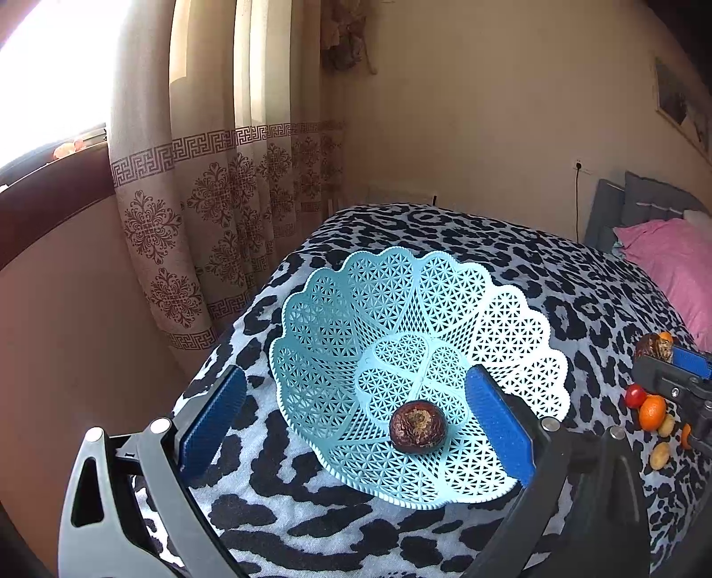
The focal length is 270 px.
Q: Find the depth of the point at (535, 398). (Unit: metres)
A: 0.161 metres
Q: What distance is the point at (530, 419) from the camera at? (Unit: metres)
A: 0.068 metres
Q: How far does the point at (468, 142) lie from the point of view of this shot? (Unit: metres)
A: 1.305 metres
